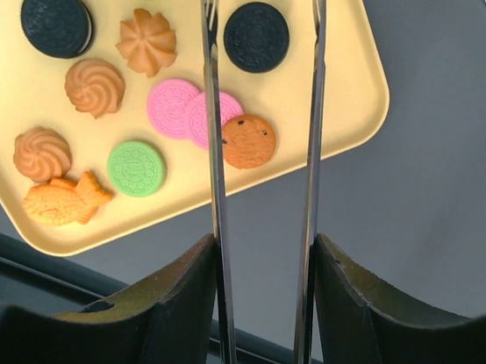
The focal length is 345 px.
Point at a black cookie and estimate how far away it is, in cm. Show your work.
Pixel: (257, 37)
Edge pixels: (256, 2), (256, 73)
Apparent size = 73 - 2 = 71 px
Real size ≈ 4.6 cm
Depth = focal length * real size / apparent size = 345 * 4.6 / 71 = 22.4 cm
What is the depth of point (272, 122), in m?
0.260
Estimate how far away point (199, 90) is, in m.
0.252
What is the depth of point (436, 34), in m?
0.247
